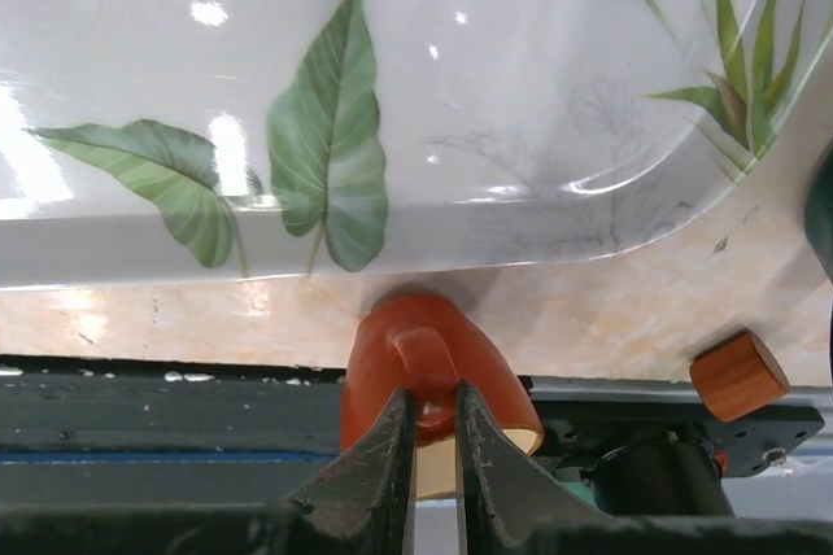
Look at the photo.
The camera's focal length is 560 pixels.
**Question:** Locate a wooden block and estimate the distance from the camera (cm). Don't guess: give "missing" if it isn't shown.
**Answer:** [737, 374], 23.4 centimetres

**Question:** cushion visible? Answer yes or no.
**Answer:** No

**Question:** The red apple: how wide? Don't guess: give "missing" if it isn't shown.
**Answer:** missing

